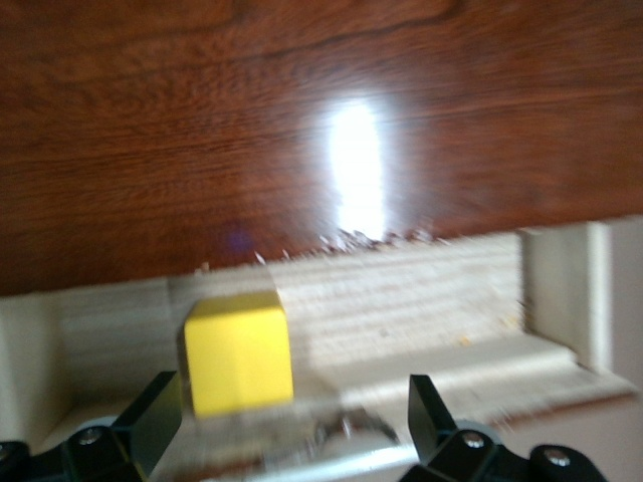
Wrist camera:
Input: distance from camera to the point at <589, 25>?
Output: ~17.0 cm
Input: Compare the depth of the point at <265, 379> and the point at <537, 104>. Which is farther?
Output: the point at <265, 379>
Input: Depth of the point at <222, 205> from the viewer?
Output: ~14.7 cm
